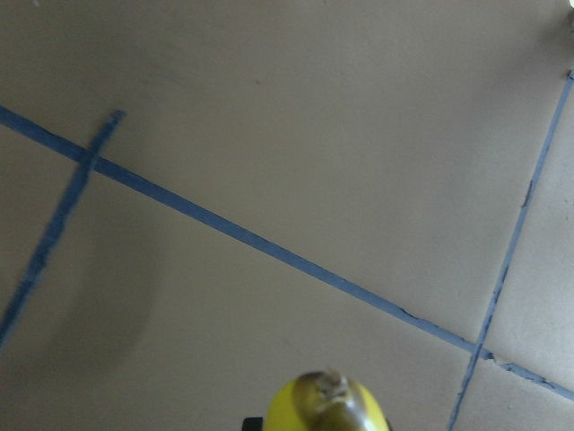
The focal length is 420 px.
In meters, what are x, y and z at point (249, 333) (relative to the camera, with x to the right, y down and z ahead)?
(-0.029, 0.091, 0.327)

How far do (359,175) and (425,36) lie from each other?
0.149 m

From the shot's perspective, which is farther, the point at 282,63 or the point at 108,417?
the point at 282,63

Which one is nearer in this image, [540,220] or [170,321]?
[170,321]

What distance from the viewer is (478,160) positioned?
422mm

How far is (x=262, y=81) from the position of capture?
321 mm

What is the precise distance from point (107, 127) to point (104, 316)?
0.417 feet

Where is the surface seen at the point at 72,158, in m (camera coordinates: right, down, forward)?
(-0.139, -0.038, 0.269)

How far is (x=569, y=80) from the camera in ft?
1.566

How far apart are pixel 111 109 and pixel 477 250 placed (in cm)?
36.2

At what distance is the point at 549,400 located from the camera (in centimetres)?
49.1

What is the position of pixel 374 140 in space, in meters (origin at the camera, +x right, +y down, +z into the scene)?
(0.077, -0.068, 0.367)

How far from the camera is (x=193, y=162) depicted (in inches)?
11.89

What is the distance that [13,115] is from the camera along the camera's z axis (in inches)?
10.03

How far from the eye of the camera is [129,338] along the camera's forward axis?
11.39 inches

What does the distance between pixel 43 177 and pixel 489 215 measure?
1.319ft

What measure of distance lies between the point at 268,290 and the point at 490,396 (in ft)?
0.959

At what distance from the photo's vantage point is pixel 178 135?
297 mm

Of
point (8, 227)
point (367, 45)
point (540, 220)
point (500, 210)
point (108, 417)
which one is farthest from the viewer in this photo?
point (540, 220)

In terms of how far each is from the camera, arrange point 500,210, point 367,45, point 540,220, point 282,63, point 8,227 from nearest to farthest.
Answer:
point 8,227 → point 282,63 → point 367,45 → point 500,210 → point 540,220

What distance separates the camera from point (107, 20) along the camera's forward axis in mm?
274

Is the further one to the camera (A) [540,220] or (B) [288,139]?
(A) [540,220]

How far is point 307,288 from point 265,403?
0.097 m
